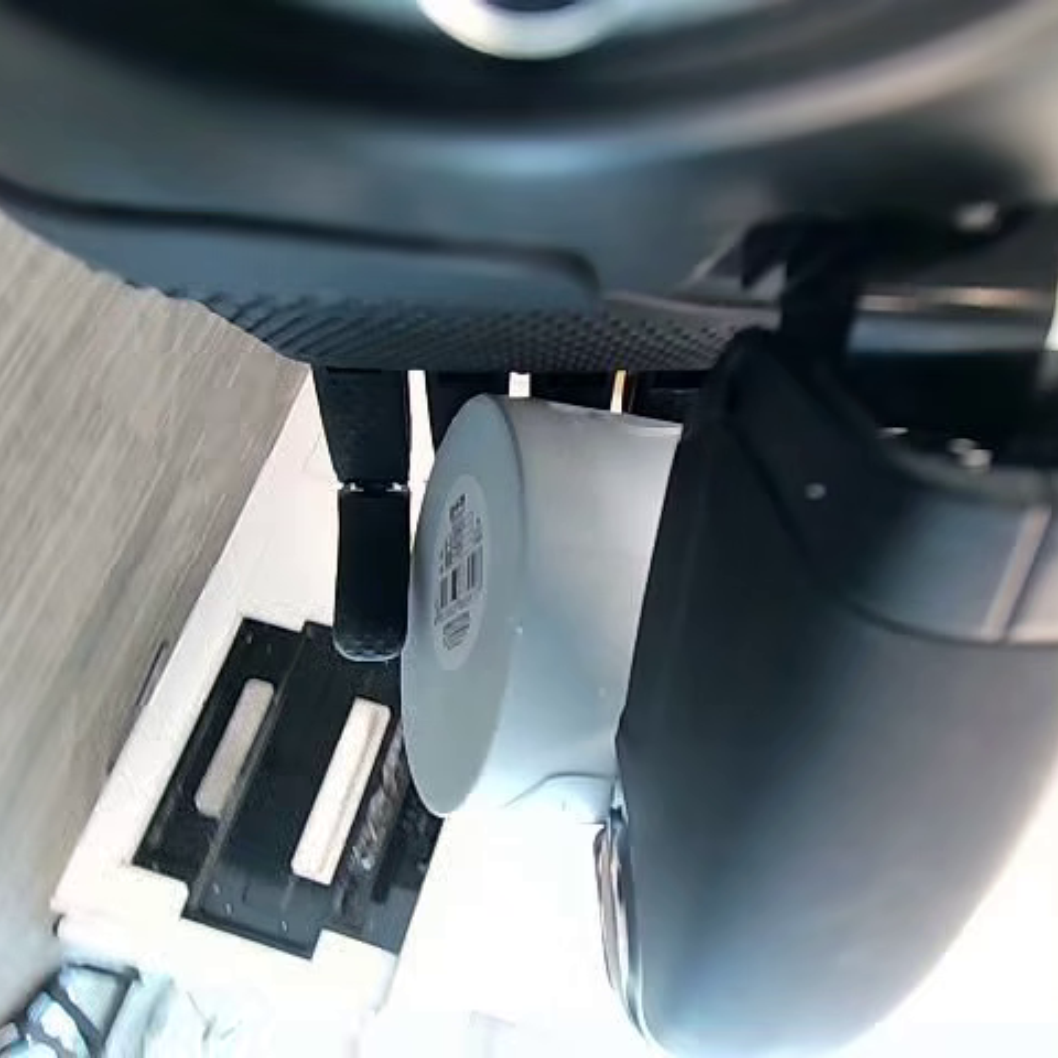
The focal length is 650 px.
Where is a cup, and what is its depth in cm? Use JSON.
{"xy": [532, 596], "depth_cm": 8.2}
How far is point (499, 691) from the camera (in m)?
0.09
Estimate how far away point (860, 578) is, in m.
0.04
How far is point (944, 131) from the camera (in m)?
0.04
